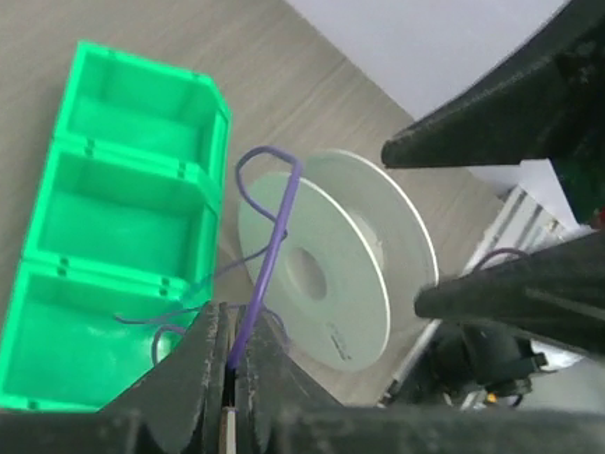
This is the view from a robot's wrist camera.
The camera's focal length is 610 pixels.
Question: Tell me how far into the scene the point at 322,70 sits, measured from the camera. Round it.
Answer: The distance between the lens and the point at 322,70 is 83 cm.

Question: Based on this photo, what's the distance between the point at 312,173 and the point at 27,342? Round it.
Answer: The real-world distance between the point at 312,173 and the point at 27,342 is approximately 31 cm.

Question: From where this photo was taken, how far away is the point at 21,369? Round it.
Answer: The camera sees the point at 21,369 at a depth of 52 cm.

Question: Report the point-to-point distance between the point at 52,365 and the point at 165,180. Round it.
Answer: A straight line from the point at 52,365 to the point at 165,180 would be 20 cm long.

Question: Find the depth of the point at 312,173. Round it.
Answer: The point at 312,173 appears at a camera distance of 59 cm.

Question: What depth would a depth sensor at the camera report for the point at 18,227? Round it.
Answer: The camera sees the point at 18,227 at a depth of 57 cm.

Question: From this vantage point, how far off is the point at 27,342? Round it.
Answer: The camera is separated from the point at 27,342 by 53 cm.

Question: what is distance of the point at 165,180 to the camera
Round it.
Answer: The point at 165,180 appears at a camera distance of 58 cm.

